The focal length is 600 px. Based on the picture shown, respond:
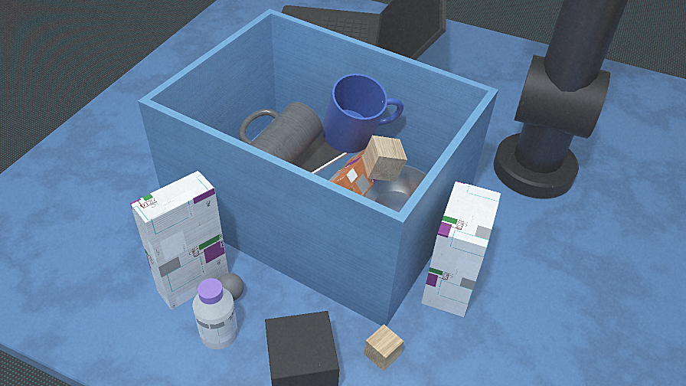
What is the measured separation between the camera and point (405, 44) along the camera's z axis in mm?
1150

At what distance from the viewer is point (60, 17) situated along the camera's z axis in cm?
258.9

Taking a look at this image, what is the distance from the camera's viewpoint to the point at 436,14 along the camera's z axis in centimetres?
109.5

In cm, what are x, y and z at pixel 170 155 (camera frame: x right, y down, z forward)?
(-24.4, -5.4, 84.6)

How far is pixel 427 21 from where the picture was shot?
1111 mm

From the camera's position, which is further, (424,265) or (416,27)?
(416,27)

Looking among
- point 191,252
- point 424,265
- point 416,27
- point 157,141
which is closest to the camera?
point 191,252

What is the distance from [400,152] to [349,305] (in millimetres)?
228

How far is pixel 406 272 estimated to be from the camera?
0.80m

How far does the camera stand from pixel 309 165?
2.939ft

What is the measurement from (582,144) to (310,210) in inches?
24.46

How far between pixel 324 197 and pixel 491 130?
1.743ft

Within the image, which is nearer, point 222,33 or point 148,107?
point 148,107

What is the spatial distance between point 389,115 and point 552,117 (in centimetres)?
25.2

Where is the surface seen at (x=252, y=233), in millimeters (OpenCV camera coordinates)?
(-130, 59, 861)

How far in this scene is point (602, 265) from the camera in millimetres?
919

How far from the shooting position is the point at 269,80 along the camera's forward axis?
1058 millimetres
